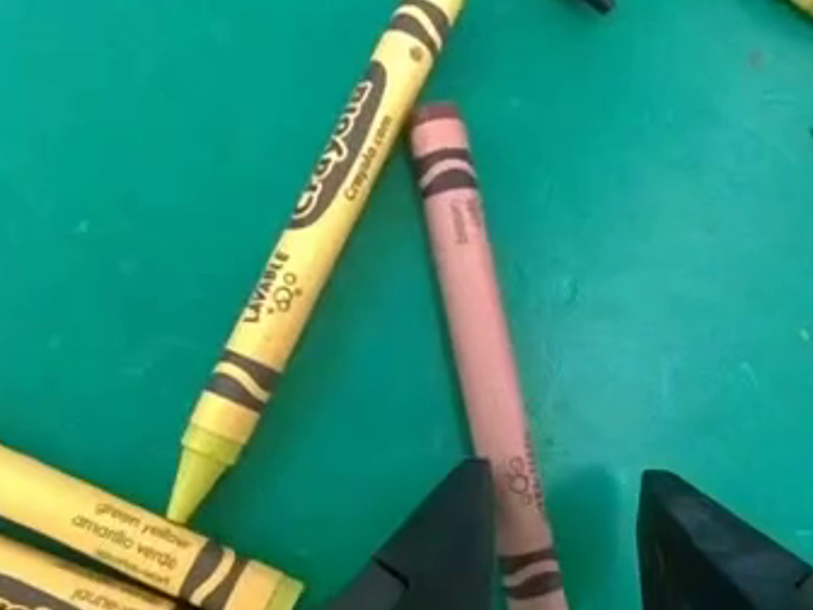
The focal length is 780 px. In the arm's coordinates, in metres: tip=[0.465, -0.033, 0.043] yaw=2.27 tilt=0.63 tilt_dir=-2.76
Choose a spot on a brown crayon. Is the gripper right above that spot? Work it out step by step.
Brown crayon: pixel (485, 369)
Going straight down, the gripper lands at: (556, 505)
Error right in the image ≈ -0.011 m
Error up in the image ≈ 0.020 m
Image right, in the arm's axes = (cos(yaw), sin(yaw)) = (cos(2.27), sin(2.27)) = (-0.644, 0.765)
Image up, in the arm's axes = (-sin(yaw), cos(yaw)) = (-0.765, -0.644)
Move = error right × image right + error up × image up = -0.011 × (-0.644, 0.765) + 0.020 × (-0.765, -0.644) = (-0.008, -0.021) m
Target = tip + move = (0.465, -0.033) + (-0.008, -0.021) = (0.457, -0.054) m
Distance to move = √((-0.008)² + (-0.021)²) = 0.022 m
Lined up (within 0.02 m)? 0.022 ≥ 0.02, so no
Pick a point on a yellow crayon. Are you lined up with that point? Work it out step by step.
Yellow crayon: pixel (313, 219)
Going straight down, the gripper lands at: (556, 505)
Error right in the image ≈ -0.037 m
Error up in the image ≈ 0.039 m
Image right, in the arm's axes = (cos(yaw), sin(yaw)) = (cos(2.27), sin(2.27)) = (-0.644, 0.765)
Image up, in the arm's axes = (-sin(yaw), cos(yaw)) = (-0.765, -0.644)
Move = error right × image right + error up × image up = -0.037 × (-0.644, 0.765) + 0.039 × (-0.765, -0.644) = (-0.006, -0.053) m
Target = tip + move = (0.465, -0.033) + (-0.006, -0.053) = (0.459, -0.086) m
Distance to move = √((-0.006)² + (-0.053)²) = 0.053 m
Lined up (within 0.02 m)? 0.053 ≥ 0.02, so no
